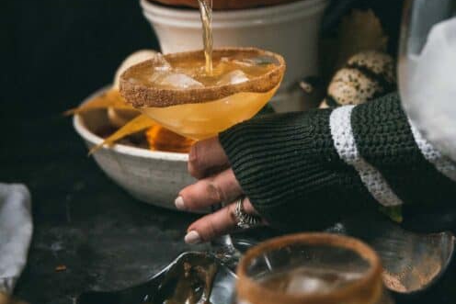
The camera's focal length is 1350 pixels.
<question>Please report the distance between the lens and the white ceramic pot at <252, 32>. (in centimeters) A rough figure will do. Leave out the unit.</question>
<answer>127</answer>
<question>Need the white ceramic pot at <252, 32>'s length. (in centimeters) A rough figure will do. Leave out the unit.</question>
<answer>17</answer>
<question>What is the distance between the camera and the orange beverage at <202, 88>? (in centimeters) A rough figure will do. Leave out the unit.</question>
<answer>102</answer>
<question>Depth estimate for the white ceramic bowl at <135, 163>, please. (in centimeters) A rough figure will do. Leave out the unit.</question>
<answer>115</answer>
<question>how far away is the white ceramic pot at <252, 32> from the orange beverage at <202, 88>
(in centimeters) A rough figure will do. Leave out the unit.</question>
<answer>25</answer>
